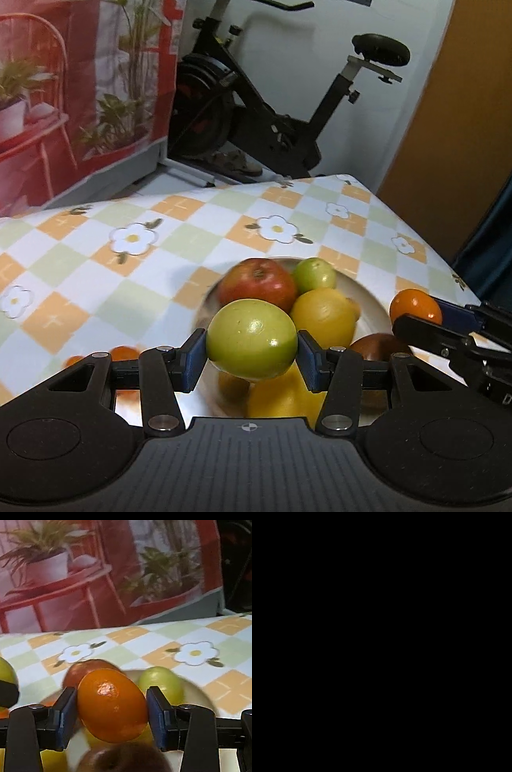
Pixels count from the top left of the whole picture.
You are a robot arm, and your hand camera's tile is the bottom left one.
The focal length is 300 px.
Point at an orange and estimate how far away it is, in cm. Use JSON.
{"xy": [112, 705], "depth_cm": 12.9}
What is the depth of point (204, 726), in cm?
8.4
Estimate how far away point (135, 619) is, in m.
1.17
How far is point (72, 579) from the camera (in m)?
1.02
